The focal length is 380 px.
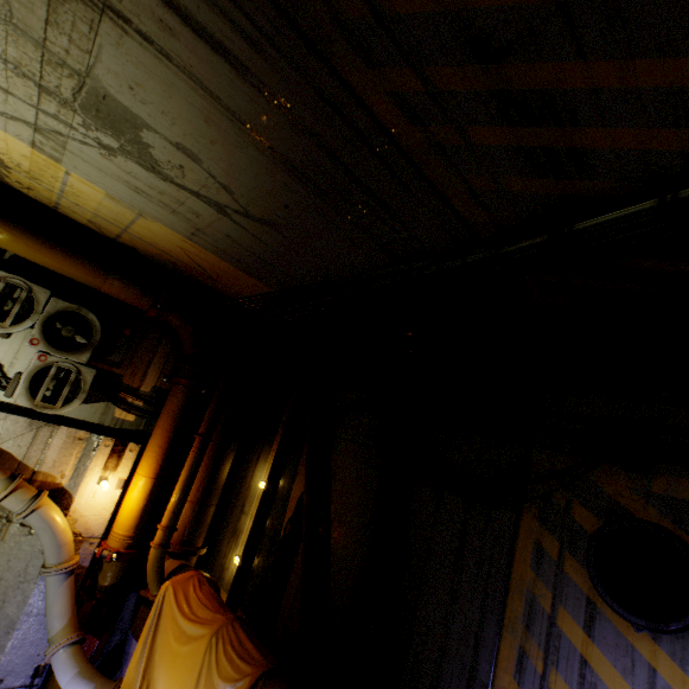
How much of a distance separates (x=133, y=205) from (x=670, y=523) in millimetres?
6720

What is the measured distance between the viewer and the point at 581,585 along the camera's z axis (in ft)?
11.5

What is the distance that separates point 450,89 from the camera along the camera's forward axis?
2268 mm

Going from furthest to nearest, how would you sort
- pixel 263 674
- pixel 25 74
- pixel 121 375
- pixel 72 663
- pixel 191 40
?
pixel 121 375 → pixel 72 663 → pixel 263 674 → pixel 25 74 → pixel 191 40

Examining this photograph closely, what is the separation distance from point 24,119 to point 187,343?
396 centimetres

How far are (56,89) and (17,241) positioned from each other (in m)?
3.12

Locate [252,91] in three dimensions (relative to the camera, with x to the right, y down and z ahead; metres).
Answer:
(-0.66, -1.80, 2.70)

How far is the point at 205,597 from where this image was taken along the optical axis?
5.52 metres

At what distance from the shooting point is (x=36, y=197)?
5687 millimetres

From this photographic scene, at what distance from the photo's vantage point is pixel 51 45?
2841 millimetres

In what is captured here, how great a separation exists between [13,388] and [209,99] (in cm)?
563

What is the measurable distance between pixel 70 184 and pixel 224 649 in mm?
6200

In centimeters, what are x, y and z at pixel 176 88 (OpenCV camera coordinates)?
(-128, -195, 288)

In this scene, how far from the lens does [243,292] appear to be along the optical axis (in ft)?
23.1

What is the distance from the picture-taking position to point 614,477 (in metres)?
3.63

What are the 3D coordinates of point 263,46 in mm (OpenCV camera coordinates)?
(-503, -1853, 2358)

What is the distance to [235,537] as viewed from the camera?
7369 mm

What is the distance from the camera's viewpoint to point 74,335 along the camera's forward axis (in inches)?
234

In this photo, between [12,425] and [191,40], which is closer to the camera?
[191,40]

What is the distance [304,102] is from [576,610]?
481 centimetres

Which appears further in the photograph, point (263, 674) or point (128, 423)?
point (128, 423)

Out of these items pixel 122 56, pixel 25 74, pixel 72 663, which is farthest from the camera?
pixel 72 663

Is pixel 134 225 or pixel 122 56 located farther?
pixel 134 225
